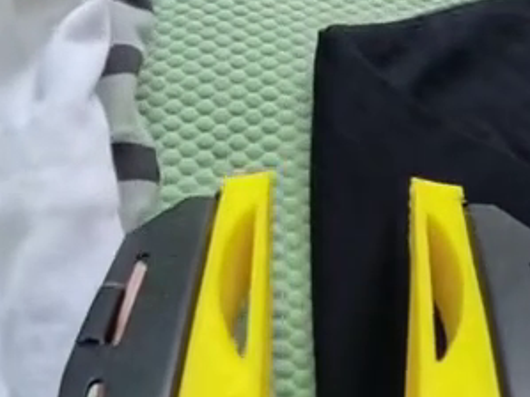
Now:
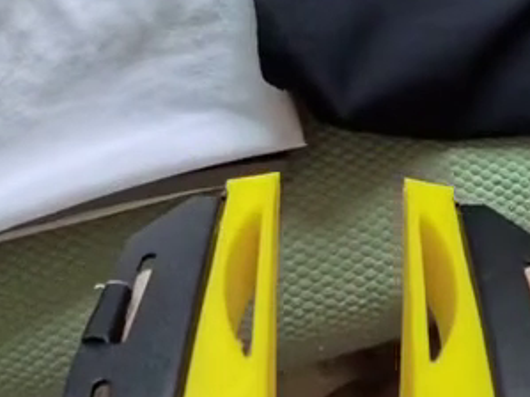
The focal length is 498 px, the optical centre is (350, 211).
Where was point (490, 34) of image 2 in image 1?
out of view
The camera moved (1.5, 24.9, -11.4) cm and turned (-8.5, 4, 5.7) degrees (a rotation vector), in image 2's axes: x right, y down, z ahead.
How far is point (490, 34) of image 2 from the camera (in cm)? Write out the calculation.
In image 1: out of view, so can't triangulate
Estimated depth ≈ 31.4 cm
